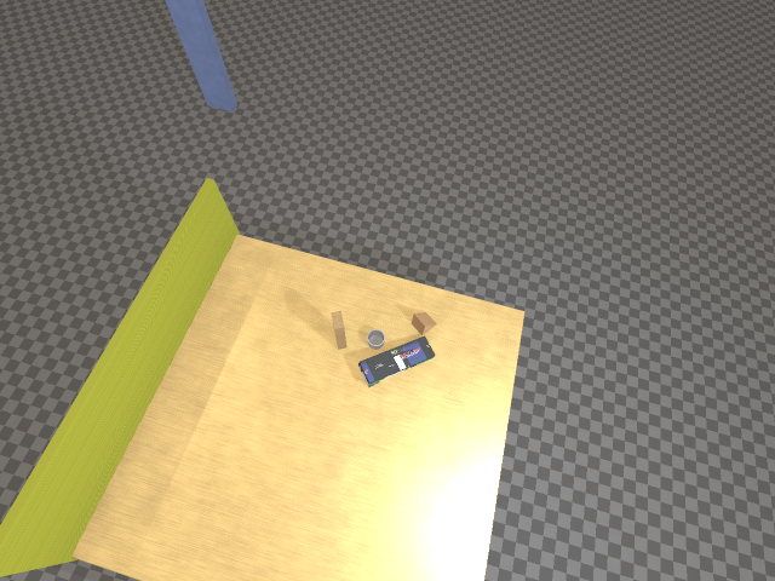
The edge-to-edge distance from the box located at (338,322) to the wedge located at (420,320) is 19 cm.
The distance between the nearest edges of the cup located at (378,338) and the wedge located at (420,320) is 9 cm.
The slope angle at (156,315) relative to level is 90 degrees.
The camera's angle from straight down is 26 degrees.
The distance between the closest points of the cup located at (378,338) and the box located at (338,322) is 6 cm.
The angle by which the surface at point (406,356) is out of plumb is 78 degrees.
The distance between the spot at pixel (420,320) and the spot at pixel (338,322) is 24 cm.
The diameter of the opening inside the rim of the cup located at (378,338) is 4 cm.
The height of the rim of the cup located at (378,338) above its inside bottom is 3 cm.
